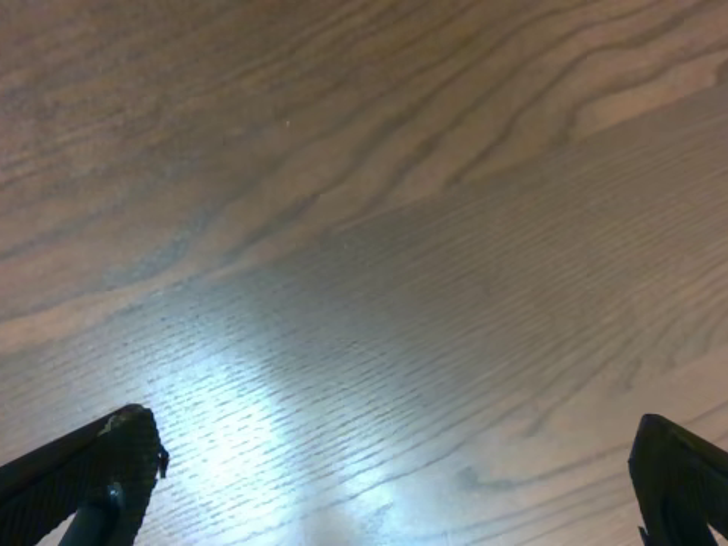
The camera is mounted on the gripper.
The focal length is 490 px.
[request] From this vantage point, how far off is point 84,191?
[reply] About 23.9 centimeters.
[request] Which is closer to where the photo was taken from, point 428,254 or point 701,384?
[reply] Point 428,254.
[request] Please report the distance between the lens and point 152,285.
[reply] About 25.6 centimeters.
[request] Looking at this photo, is point 684,293 or point 53,241 farther from where the picture was taken?
[reply] Point 684,293.
[request] Please report the distance between the lens and point 258,172.
[reply] About 25.1 centimeters.
[request] how far is point 258,172 from point 701,384 in real life
[reply] About 33.5 centimeters.
